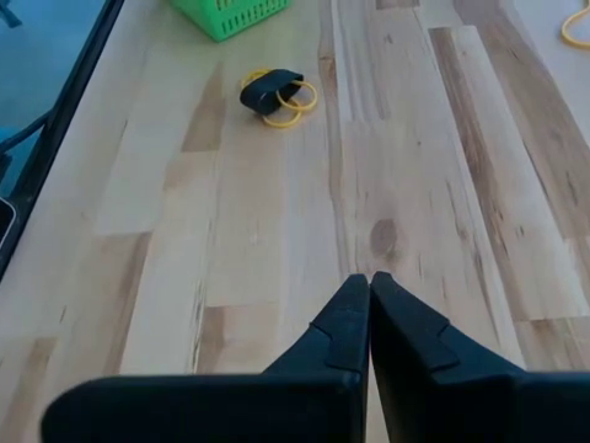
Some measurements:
Is pixel (121,250) farther from the camera than pixel (274,316), or is it the other way around? Answer: pixel (121,250)
what depth is pixel (446,172) at
Use cm. Leave out the unit. Answer: 26.9
In terms of distance to the camera, which is greater: pixel (135,227) or pixel (494,287)? Answer: pixel (135,227)
How far from the camera would you say pixel (234,21) is, in cm? Leave out the unit. Answer: 37.8
What's the z-distance of pixel (178,310) from the camera, in cm? Leave out the unit. Answer: 24.5
